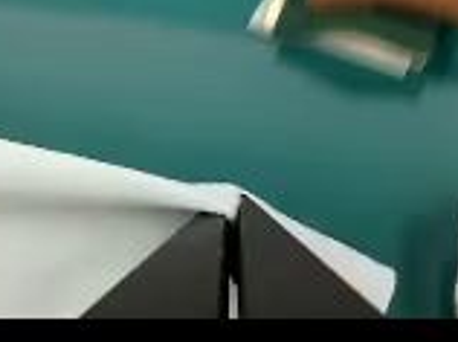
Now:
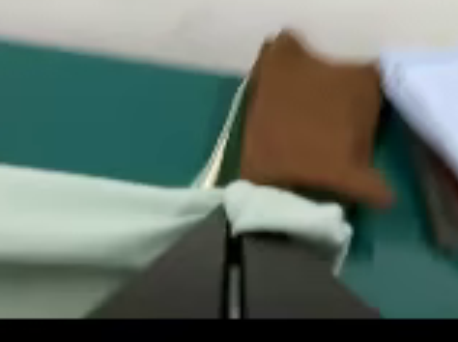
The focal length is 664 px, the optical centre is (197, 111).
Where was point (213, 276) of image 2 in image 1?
on the gripper
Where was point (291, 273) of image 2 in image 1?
on the gripper
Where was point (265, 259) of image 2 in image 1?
on the gripper
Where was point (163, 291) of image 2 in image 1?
on the gripper
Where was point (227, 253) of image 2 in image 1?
on the gripper
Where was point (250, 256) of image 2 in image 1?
on the gripper
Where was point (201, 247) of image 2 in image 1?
on the gripper
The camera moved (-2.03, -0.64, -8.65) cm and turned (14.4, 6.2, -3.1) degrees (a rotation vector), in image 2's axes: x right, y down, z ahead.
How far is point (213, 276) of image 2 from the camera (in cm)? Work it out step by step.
Match in image 1: it moves with the camera, so can't triangulate
Depth by eye ≈ 12.0 cm
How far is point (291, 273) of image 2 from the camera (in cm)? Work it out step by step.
Match in image 1: it moves with the camera, so can't triangulate
Depth by eye ≈ 11.9 cm
